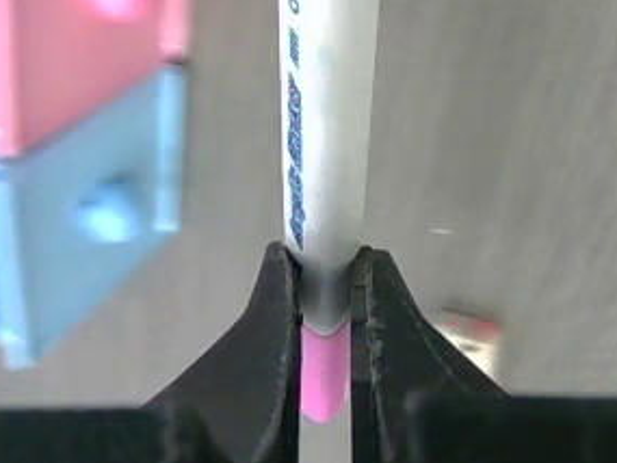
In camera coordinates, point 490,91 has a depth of 23.3 centimeters.
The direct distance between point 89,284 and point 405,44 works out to 13.2 centimeters.
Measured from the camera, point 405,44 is 23.8 centimeters away.
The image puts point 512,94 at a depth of 23.0 centimeters.
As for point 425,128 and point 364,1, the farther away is point 425,128.
